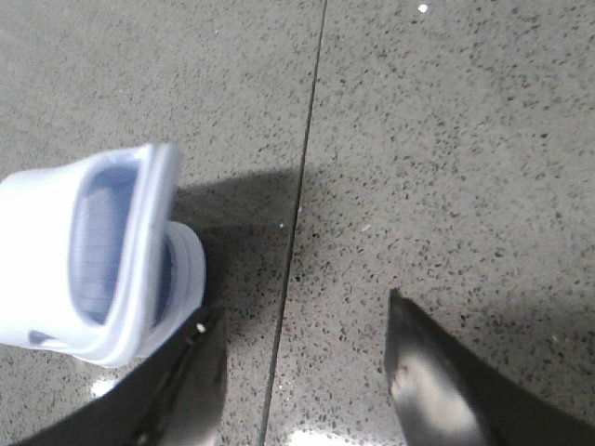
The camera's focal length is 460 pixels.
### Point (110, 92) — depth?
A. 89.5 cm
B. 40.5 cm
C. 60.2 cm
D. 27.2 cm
B

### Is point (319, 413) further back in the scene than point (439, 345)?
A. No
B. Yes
B

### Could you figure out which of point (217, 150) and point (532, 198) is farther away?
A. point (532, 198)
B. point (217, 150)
B

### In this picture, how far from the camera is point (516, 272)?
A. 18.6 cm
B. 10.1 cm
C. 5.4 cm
A

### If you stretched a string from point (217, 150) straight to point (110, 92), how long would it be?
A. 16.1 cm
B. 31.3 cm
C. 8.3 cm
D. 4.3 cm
A

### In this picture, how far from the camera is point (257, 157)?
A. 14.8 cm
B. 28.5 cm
B

